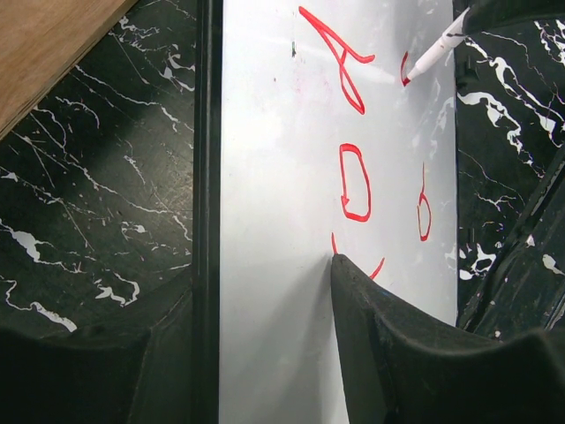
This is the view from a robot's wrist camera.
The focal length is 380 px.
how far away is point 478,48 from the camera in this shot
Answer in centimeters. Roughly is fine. That's 37 centimeters.
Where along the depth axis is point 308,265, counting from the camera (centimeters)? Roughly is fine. 14 centimeters from the camera.
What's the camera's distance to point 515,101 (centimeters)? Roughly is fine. Point 515,101 sits about 38 centimeters away.
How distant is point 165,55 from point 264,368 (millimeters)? It's about 282 millimeters.
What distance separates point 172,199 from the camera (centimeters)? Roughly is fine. 31 centimeters from the camera.
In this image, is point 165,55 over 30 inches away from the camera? No
